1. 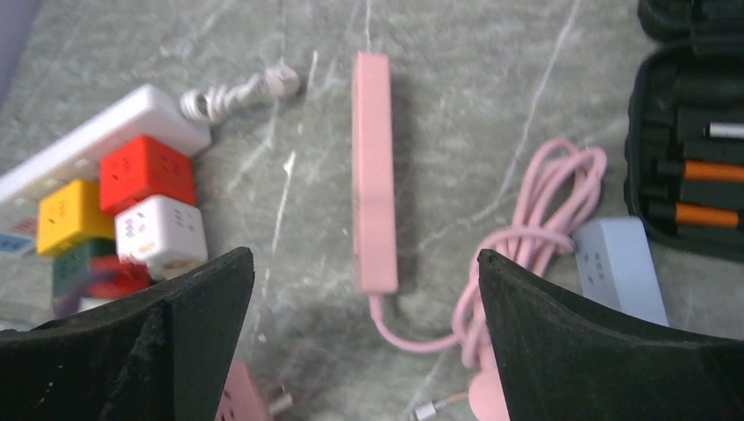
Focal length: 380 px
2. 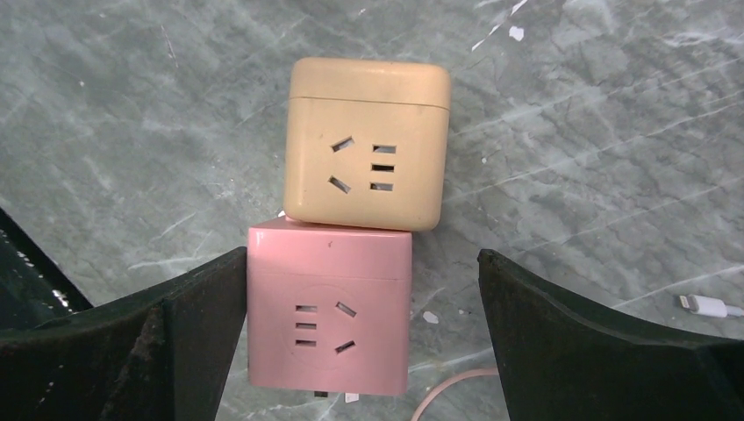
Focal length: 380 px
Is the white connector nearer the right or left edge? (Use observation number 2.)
Right
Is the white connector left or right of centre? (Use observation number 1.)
Left
